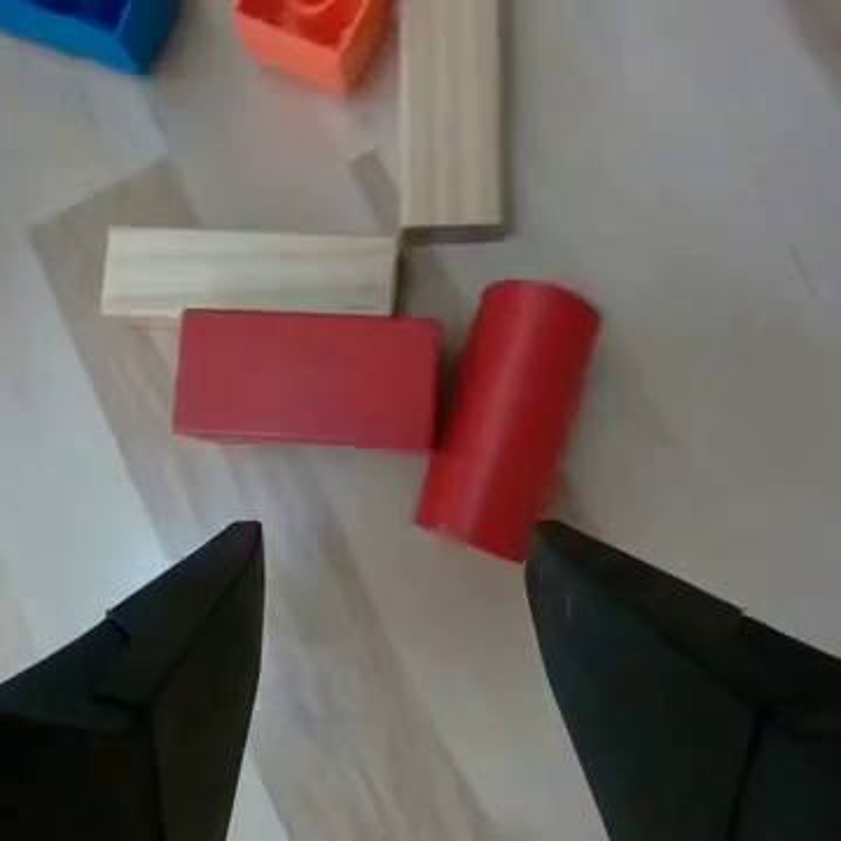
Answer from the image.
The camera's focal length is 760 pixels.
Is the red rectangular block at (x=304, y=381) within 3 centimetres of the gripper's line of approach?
yes
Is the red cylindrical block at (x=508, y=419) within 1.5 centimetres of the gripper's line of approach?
no
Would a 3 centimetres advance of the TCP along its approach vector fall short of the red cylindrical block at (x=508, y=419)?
yes
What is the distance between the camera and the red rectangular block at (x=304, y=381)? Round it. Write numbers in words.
seventeen centimetres
